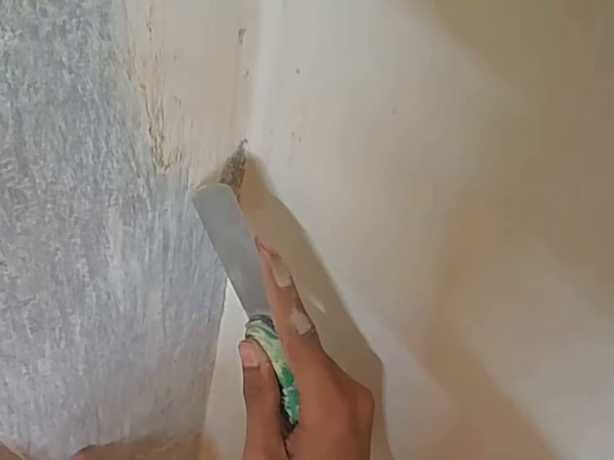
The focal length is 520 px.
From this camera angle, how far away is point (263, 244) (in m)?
0.260

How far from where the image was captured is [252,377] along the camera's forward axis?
0.270 metres

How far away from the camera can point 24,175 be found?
0.184 meters

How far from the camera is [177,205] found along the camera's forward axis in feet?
0.905

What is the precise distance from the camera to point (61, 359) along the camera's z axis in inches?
10.36

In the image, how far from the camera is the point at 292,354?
251mm

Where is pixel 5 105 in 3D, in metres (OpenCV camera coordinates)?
(-0.102, -0.050, 0.162)

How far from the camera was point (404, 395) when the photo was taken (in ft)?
1.009

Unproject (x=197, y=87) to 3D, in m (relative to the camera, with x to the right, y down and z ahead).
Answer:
(-0.047, -0.068, 0.238)

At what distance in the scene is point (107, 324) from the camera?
0.930 feet

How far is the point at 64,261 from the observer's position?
0.227m
